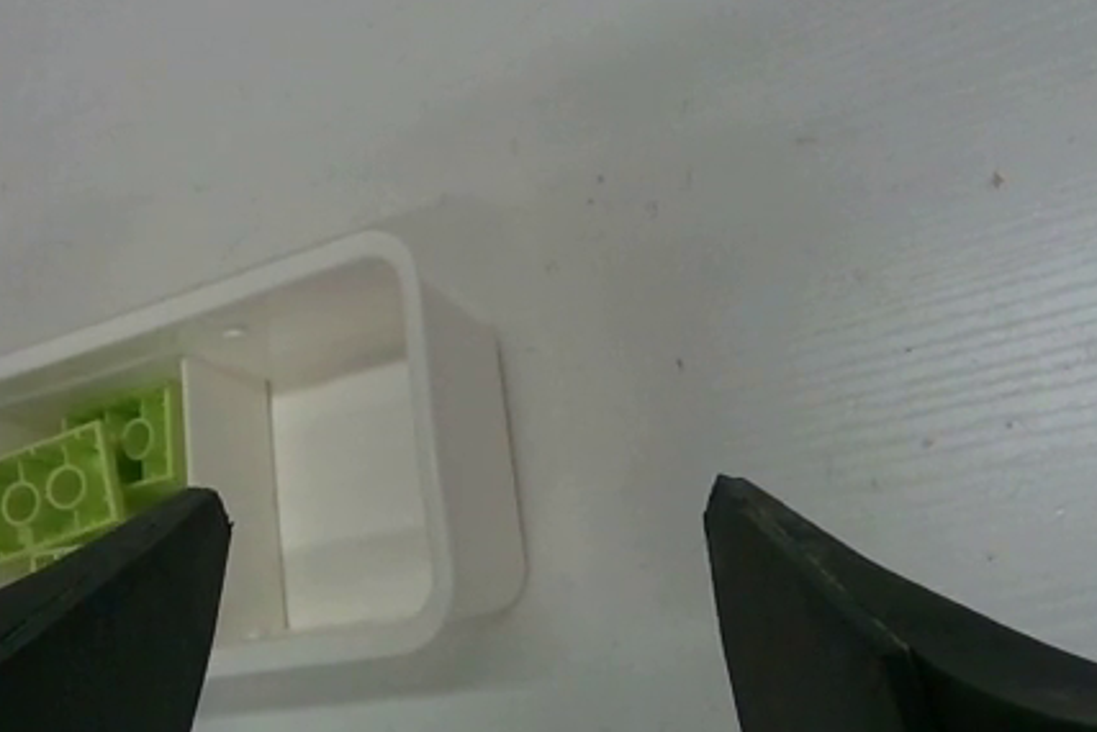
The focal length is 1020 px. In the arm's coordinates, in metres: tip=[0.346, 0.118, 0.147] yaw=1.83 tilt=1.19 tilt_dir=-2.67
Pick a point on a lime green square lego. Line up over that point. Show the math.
Lime green square lego: pixel (47, 494)
Going straight down, the gripper lands at: (714, 561)
Error right in the image ~ -0.184 m
Error up in the image ~ 0.024 m
Image right, in the arm's axes = (cos(yaw), sin(yaw)) = (cos(1.83), sin(1.83)) = (-0.256, 0.967)
Image up, in the arm's axes = (-sin(yaw), cos(yaw)) = (-0.967, -0.256)
Move = error right * image right + error up * image up = -0.184 * (-0.256, 0.967) + 0.024 * (-0.967, -0.256) = (0.024, -0.184) m
New position = tip + move = (0.346, 0.118) + (0.024, -0.184) = (0.370, -0.066) m
Length of the move = sqrt(0.024**2 + (-0.184)**2) = 0.186 m
Already lined up (within 0.02 m)? 0.186 >= 0.02, so no
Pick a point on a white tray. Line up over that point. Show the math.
White tray: pixel (345, 386)
Going straight down, the gripper lands at: (714, 561)
Error right in the image ~ -0.108 m
Error up in the image ~ 0.057 m
Image right, in the arm's axes = (cos(yaw), sin(yaw)) = (cos(1.83), sin(1.83)) = (-0.256, 0.967)
Image up, in the arm's axes = (-sin(yaw), cos(yaw)) = (-0.967, -0.256)
Move = error right * image right + error up * image up = -0.108 * (-0.256, 0.967) + 0.057 * (-0.967, -0.256) = (-0.027, -0.119) m
New position = tip + move = (0.346, 0.118) + (-0.027, -0.119) = (0.319, -0.001) m
Length of the move = sqrt((-0.027)**2 + (-0.119)**2) = 0.122 m
Already lined up (within 0.02 m)? 0.122 >= 0.02, so no
